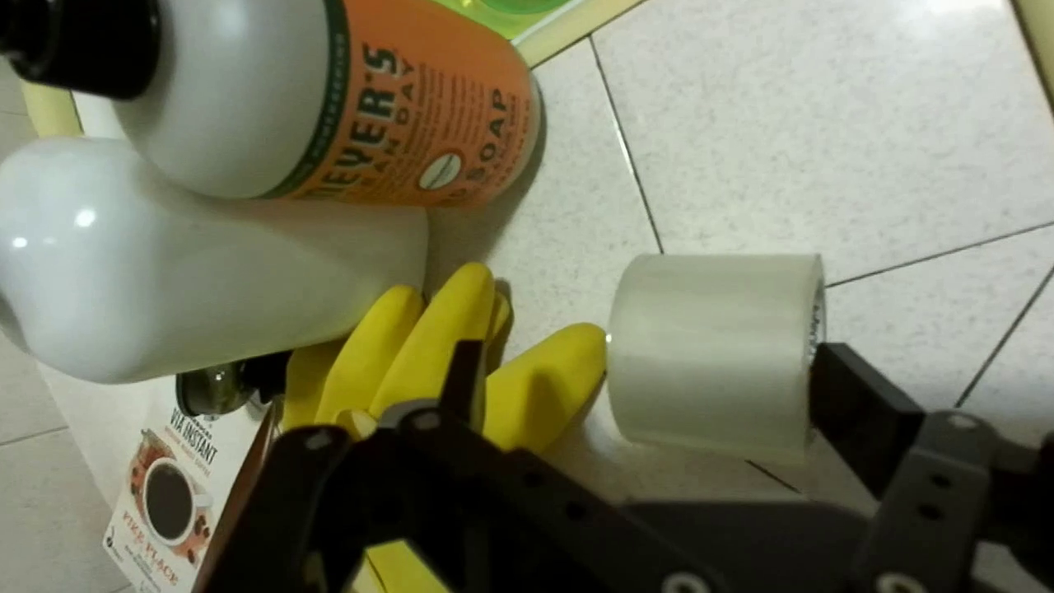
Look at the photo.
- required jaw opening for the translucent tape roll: 51 mm
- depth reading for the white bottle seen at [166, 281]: 161 mm
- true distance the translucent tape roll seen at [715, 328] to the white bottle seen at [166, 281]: 144 mm
